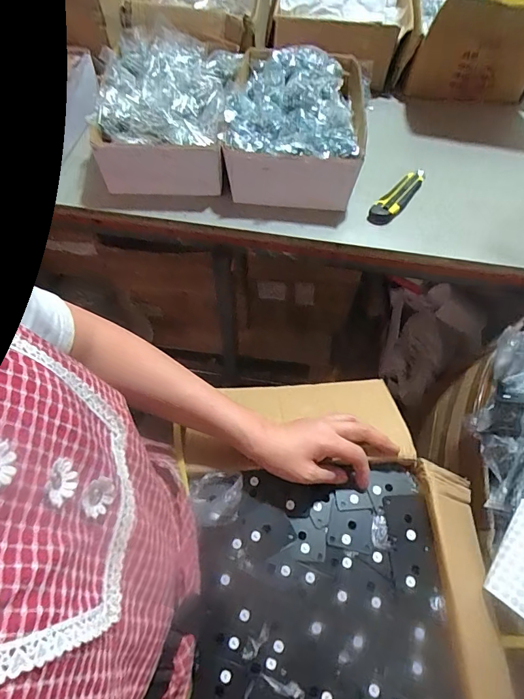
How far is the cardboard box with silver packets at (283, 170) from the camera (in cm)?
77.2
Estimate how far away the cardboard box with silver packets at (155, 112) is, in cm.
78.4
